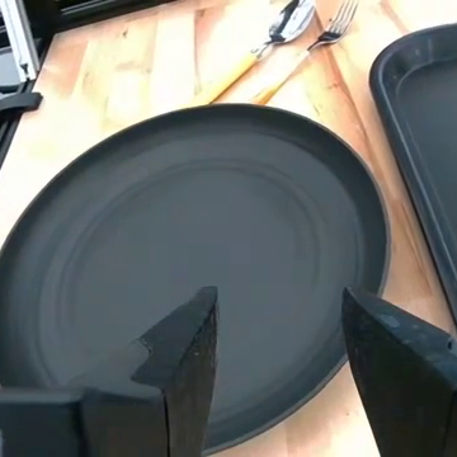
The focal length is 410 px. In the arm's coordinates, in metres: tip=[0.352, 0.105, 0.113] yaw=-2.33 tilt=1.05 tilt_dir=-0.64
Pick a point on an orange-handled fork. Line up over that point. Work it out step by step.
Orange-handled fork: pixel (316, 46)
Spot straight below the gripper: (322, 424)
Gap right in the image ~ 0.036 m
Gap up in the image ~ 0.346 m
Image right, in the arm's axes = (cos(yaw), sin(yaw)) = (cos(-2.33), sin(-2.33)) = (-0.688, -0.725)
Image up, in the arm's axes = (-sin(yaw), cos(yaw)) = (0.725, -0.688)
Move = gap right * image right + gap up * image up = 0.036 * (-0.688, -0.725) + 0.346 * (0.725, -0.688) = (0.226, -0.264) m
Goal = tip + move = (0.352, 0.105) + (0.226, -0.264) = (0.578, -0.159) m
Distance to move = sqrt(0.226**2 + (-0.264)**2) = 0.348 m
Lined up already (within 0.02 m)? 0.348 >= 0.02, so no
